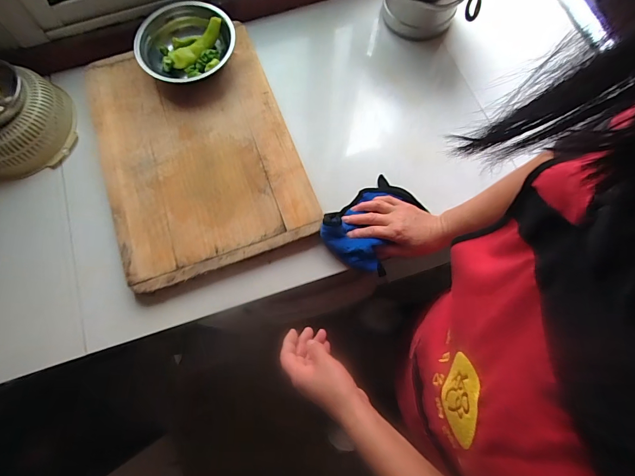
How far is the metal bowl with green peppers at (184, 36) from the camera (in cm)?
67.8
